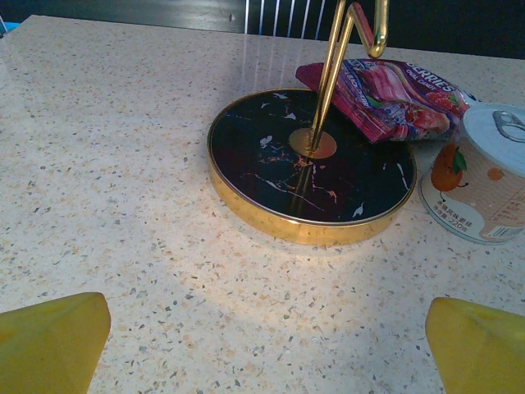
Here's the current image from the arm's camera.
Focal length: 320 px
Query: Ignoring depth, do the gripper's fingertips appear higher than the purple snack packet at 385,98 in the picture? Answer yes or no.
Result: No.
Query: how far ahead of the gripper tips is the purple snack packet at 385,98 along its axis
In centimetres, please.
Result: Looks like 20.7 cm.
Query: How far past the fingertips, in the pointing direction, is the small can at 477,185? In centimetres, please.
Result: About 11.0 cm, forward only.
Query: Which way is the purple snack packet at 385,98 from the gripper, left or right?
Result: Looks like right.
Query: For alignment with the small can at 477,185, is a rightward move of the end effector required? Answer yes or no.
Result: Yes.
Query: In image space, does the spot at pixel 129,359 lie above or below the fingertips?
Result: The spot at pixel 129,359 appears below the fingertips in the shot.
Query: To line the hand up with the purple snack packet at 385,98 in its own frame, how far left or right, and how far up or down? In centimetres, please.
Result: It's 9.8 cm right and 2.6 cm up in the gripper's frame.
